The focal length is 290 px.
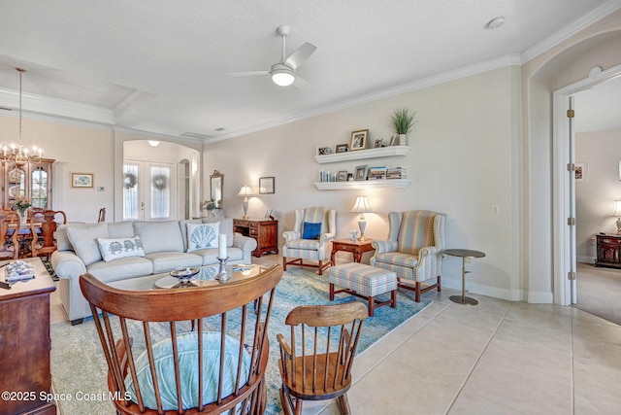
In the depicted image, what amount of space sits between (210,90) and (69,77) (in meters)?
2.25

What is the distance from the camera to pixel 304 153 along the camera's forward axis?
568cm

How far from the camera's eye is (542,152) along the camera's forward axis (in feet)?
10.9

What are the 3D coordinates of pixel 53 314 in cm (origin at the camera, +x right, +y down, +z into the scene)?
(-263, 109, 295)

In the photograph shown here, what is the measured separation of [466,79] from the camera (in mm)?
3734

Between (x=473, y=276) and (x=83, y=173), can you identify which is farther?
(x=83, y=173)

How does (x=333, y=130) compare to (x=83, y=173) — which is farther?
(x=83, y=173)

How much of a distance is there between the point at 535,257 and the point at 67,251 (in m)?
5.31

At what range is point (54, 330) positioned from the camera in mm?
2566

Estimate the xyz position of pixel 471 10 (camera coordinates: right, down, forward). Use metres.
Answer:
(1.44, -1.77, 2.59)

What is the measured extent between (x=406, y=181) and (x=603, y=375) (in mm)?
2776

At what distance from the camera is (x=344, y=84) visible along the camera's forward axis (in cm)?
424

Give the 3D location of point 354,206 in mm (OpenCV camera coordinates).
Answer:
(700, -15, 4574)

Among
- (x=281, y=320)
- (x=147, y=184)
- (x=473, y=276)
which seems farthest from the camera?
(x=147, y=184)

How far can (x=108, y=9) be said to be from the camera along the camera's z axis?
2584 millimetres

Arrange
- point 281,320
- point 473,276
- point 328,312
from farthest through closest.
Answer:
1. point 473,276
2. point 281,320
3. point 328,312

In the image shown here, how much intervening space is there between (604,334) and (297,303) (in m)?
2.80

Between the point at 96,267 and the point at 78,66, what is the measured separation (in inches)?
103

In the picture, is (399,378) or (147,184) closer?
(399,378)

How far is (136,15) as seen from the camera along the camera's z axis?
2670mm

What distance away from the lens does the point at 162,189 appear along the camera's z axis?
955 centimetres

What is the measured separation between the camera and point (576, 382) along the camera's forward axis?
73.5 inches

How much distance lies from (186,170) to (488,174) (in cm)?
889
